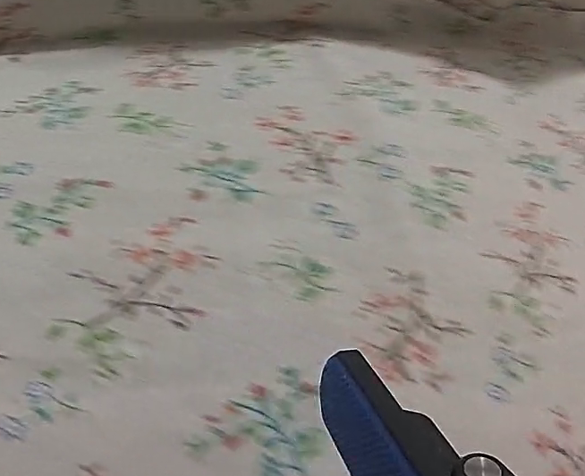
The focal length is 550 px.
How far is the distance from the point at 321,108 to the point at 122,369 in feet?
0.633

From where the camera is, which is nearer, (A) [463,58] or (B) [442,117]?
(B) [442,117]

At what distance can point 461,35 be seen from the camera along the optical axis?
16.06 inches

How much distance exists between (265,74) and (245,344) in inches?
7.22

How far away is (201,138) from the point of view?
29.9 cm

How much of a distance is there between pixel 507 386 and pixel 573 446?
4.6 cm

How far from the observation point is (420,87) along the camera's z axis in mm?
354

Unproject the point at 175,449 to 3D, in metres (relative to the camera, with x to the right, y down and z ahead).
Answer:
(-0.041, 0.081, 0.196)

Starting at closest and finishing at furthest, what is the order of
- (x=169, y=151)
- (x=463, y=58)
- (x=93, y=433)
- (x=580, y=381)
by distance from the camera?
(x=93, y=433) → (x=580, y=381) → (x=169, y=151) → (x=463, y=58)

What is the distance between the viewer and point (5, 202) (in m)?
0.252

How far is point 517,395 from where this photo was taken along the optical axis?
0.232 metres

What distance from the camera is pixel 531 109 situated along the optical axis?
1.185ft

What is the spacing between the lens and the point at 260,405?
213mm

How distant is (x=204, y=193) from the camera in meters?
0.274

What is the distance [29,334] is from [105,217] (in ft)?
0.232

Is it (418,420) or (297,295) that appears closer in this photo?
(418,420)

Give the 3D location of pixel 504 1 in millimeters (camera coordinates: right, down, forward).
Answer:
(174, -172, 376)

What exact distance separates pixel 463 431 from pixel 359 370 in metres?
0.138

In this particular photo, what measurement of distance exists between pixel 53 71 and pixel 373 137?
0.205 metres

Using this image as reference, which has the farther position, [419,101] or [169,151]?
[419,101]

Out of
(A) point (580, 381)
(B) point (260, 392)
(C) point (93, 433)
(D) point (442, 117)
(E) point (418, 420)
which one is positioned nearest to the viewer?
(E) point (418, 420)

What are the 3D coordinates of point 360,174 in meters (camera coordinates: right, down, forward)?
(0.037, -0.033, 0.296)

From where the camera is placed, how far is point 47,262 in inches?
9.30
